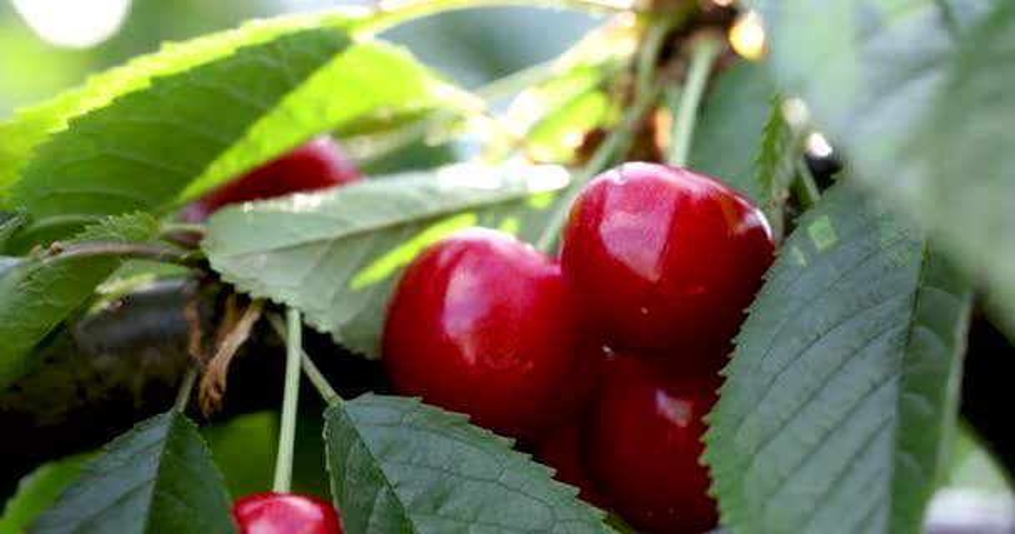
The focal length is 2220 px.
Set the gripper width for the ripe red cherry at (489, 334): how wide is it? Answer in a sentence. -> That'd be about 2.4 cm.
Work out how far the green leaf at (366, 239) is from the cherry stem at (289, 403). Answer in a sentence. -> I get 3.3 cm.
Where along the depth axis is the ripe red cherry at (489, 334), counting from the camera? Tell me briefly. -> Estimated at 24.4 cm.
